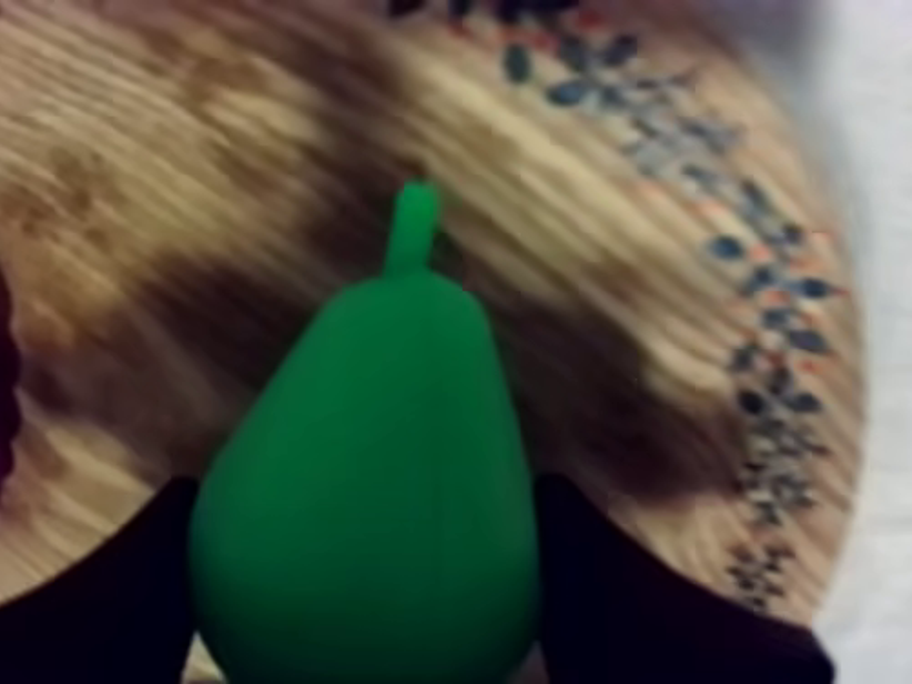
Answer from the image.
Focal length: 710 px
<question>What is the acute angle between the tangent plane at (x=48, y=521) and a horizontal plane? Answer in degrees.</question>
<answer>0</answer>
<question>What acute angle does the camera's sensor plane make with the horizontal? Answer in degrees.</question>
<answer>19</answer>
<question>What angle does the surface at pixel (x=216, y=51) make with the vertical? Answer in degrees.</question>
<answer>81</answer>
